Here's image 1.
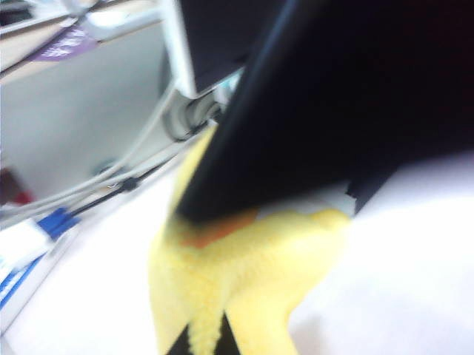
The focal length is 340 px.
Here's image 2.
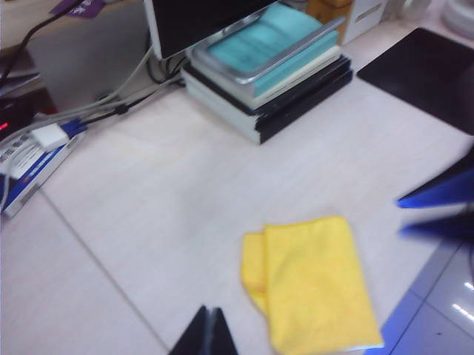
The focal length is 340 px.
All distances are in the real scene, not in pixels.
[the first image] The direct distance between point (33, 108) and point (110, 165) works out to 11.9 cm.
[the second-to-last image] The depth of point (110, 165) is 44.0 cm.
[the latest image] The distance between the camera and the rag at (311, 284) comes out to 43.6 cm.
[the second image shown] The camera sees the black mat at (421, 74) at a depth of 76.1 cm.
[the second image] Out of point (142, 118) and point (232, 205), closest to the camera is point (232, 205).
